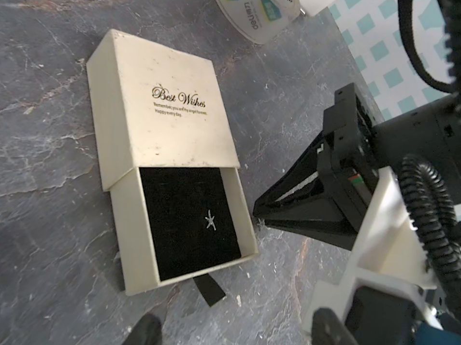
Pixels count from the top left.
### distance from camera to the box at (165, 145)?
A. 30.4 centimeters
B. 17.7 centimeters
B.

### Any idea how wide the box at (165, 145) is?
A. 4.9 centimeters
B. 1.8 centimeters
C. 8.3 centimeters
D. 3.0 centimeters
C.

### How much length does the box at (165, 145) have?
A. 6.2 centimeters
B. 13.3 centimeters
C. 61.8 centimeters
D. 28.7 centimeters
B.

